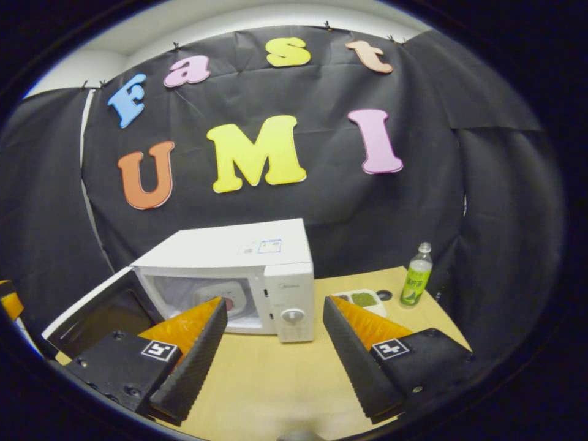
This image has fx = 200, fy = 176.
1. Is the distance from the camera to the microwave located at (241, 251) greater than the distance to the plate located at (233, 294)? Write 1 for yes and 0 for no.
0
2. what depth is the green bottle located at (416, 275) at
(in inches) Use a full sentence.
From the viewpoint of this photo, the green bottle located at (416, 275) is 15.7 inches away.
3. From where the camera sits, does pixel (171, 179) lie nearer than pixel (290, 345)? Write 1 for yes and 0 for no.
0
